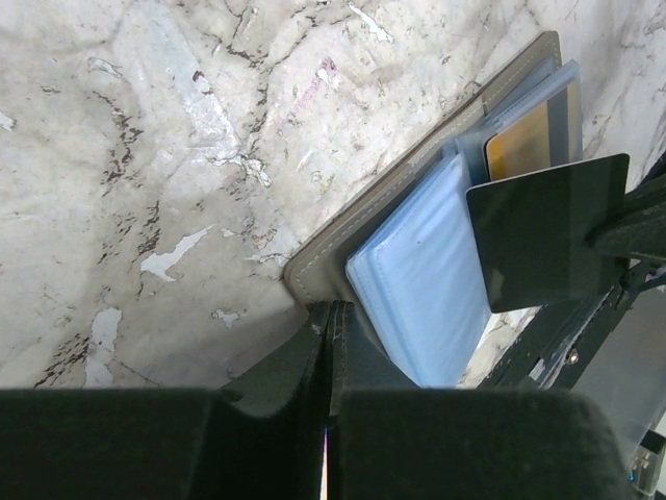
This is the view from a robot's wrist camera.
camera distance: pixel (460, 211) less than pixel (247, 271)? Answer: no
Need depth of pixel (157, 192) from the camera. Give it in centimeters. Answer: 10.9 centimetres
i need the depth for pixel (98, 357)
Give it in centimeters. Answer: 11.2 centimetres
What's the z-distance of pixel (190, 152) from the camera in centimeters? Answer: 11.1 centimetres
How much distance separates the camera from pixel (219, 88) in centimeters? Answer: 11.1 centimetres
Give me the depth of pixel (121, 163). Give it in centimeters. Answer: 10.2 centimetres
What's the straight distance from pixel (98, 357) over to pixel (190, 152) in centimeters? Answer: 5.5 centimetres
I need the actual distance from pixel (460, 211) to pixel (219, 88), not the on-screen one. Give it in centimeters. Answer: 9.7 centimetres
